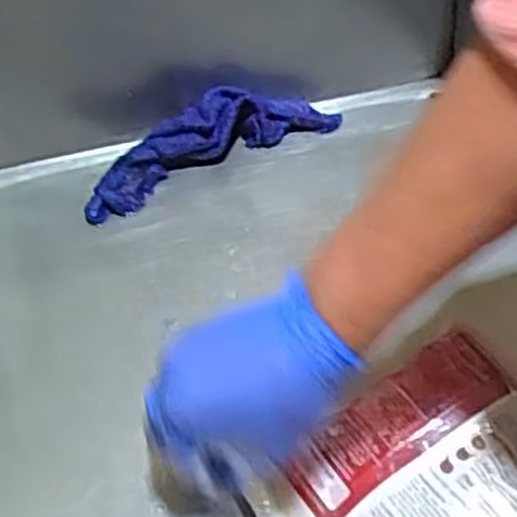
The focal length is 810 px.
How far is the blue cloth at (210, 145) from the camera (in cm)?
66.4
